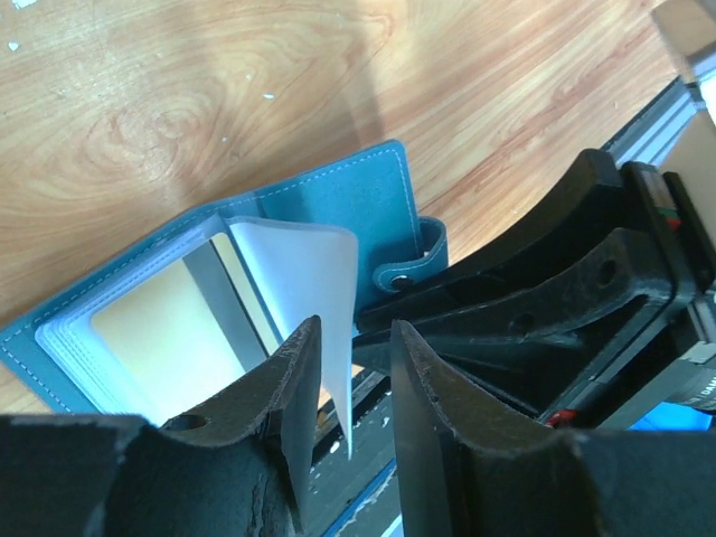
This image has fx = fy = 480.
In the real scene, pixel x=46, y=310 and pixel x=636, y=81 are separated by 476 mm, point to point.
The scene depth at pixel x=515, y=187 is 338 mm.
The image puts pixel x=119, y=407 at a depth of 172 mm.
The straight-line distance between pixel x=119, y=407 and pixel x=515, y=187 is 277 mm.
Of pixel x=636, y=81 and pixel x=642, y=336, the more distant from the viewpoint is pixel x=636, y=81.
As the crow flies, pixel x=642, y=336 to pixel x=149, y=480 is 145 mm.
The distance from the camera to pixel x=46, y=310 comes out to 151 mm.
